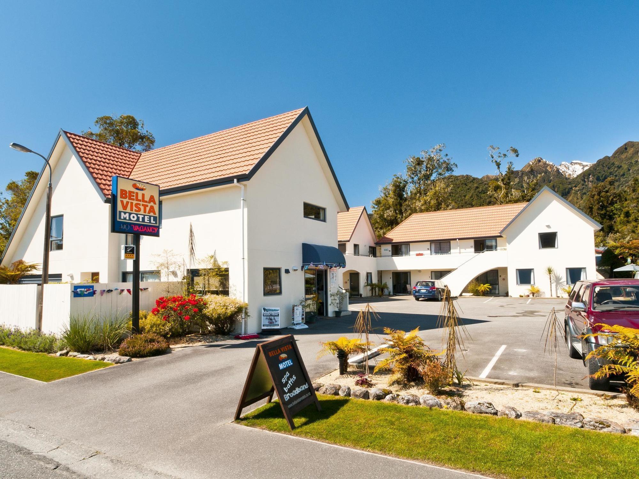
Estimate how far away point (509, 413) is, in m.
6.184
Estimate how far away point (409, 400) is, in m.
6.910
